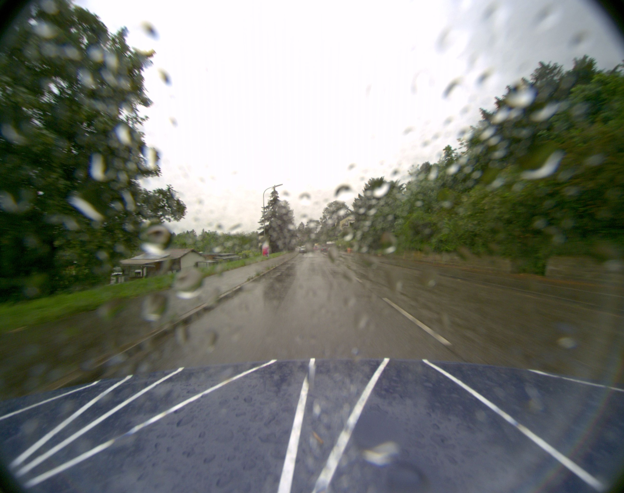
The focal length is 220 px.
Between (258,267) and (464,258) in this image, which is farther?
(258,267)

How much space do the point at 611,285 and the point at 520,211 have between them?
372cm

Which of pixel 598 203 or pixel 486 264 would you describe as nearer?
pixel 598 203

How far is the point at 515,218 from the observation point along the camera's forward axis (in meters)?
9.84

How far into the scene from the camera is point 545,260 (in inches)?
347

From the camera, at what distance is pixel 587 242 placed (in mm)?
7598

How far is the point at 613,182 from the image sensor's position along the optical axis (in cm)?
619

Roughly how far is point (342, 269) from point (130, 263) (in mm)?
18155

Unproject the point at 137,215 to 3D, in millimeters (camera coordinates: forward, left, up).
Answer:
(10585, 8492, 1597)

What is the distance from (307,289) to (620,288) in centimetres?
971

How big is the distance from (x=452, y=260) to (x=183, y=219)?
56.4 ft

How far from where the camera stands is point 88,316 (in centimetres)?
493

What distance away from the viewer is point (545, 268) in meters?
9.06

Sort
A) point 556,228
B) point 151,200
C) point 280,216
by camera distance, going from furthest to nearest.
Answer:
point 280,216
point 151,200
point 556,228

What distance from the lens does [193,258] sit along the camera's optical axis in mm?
24676

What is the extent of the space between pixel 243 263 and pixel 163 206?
6481 mm

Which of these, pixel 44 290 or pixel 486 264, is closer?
pixel 44 290

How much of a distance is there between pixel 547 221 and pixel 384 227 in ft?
78.9

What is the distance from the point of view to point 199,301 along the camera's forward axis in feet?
21.3

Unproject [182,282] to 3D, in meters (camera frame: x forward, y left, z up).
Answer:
(8.71, 5.19, -1.33)

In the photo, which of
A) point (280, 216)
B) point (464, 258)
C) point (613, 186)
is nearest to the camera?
point (613, 186)

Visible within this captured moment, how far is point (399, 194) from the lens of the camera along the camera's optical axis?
37.1 m

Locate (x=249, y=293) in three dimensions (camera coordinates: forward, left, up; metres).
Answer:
(8.16, 2.37, -1.66)
